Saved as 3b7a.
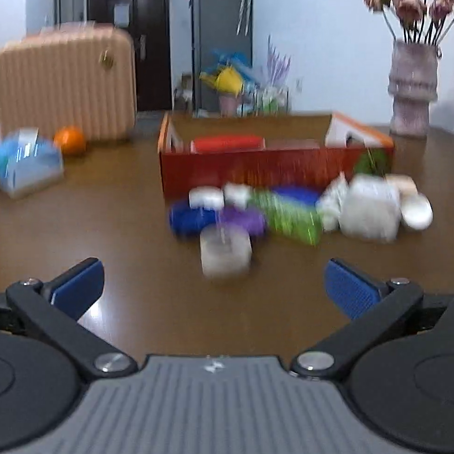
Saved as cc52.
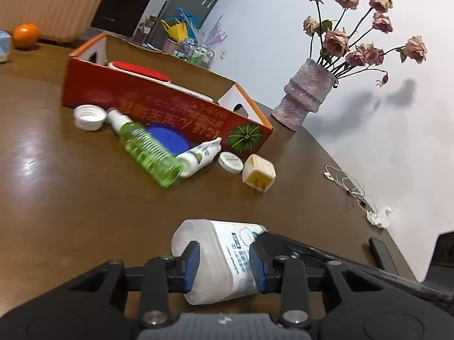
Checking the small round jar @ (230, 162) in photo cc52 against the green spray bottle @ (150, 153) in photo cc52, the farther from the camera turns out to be the small round jar.
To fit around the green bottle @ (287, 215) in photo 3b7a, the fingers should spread 0.039 m.
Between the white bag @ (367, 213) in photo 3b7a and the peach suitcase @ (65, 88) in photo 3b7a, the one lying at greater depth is the peach suitcase.
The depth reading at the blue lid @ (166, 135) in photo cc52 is 0.311 m.
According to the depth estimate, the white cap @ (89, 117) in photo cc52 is 0.246 m from the camera.
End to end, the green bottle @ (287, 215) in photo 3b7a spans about 0.079 m.
